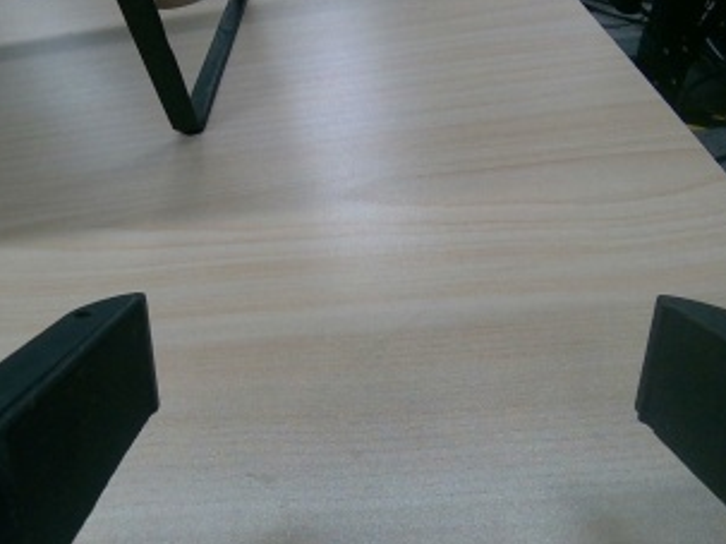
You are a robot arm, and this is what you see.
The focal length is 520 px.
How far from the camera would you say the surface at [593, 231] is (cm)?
The surface at [593, 231] sits about 11.1cm away.
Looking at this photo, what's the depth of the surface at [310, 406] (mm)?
90mm from the camera.
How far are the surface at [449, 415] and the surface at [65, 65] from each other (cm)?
I'd say 20.2cm.
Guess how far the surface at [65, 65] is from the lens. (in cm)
Depth: 20.0cm.
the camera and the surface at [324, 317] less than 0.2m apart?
Yes.
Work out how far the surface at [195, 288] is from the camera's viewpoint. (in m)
0.112m.
